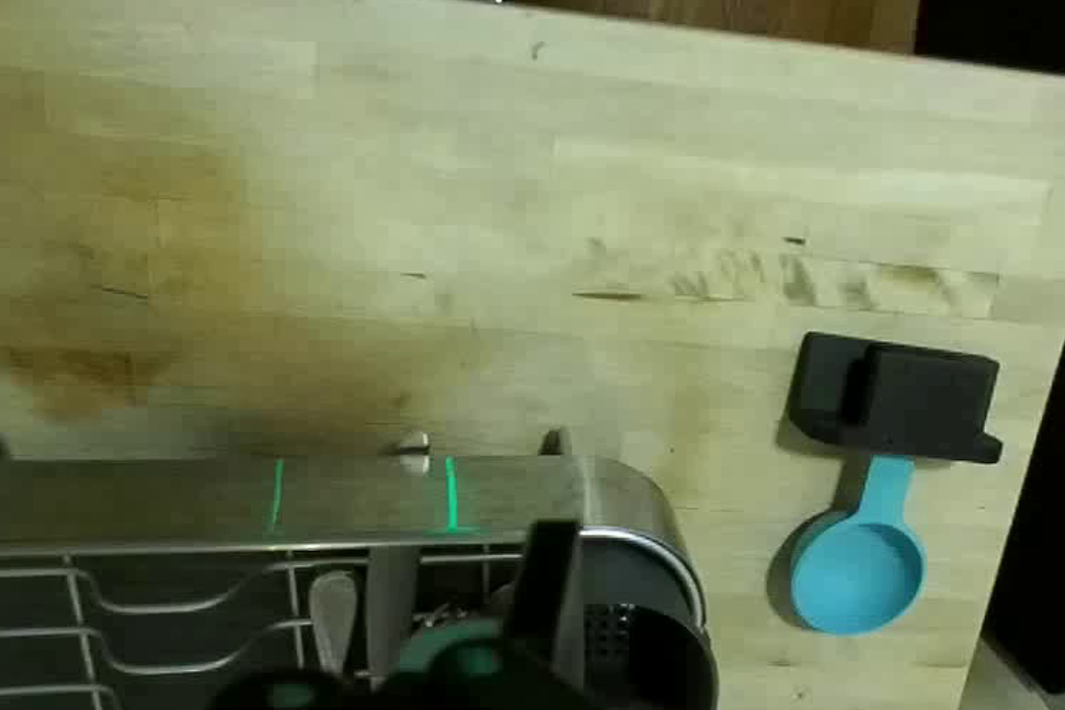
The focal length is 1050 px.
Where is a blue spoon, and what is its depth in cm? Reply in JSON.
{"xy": [859, 555], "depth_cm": 55.4}
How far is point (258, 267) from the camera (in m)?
0.460
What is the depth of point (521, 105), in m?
0.448
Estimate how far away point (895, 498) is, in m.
0.523
